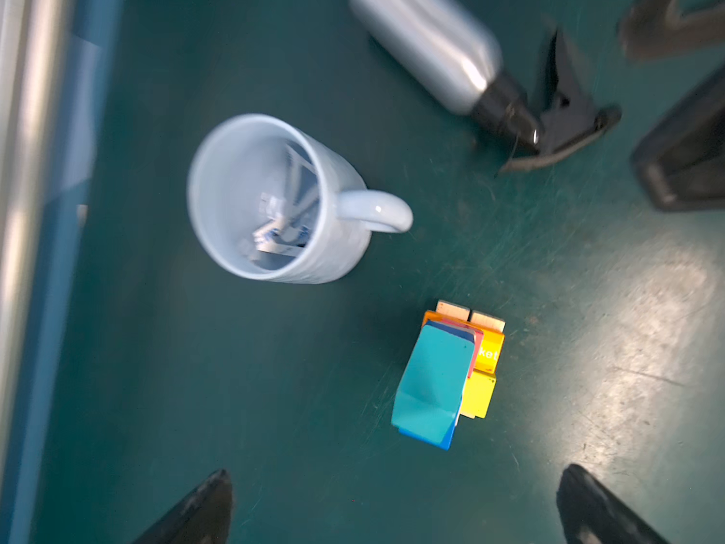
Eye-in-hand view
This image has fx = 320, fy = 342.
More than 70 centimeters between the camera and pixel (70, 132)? no
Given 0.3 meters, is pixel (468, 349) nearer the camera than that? yes
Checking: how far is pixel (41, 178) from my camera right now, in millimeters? It's about 298 millimeters away.
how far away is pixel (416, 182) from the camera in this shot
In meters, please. Maybe 0.263 meters.
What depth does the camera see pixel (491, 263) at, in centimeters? The camera is 24.7 centimeters from pixel (491, 263).
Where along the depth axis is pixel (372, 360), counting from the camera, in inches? The depth is 10.9 inches.
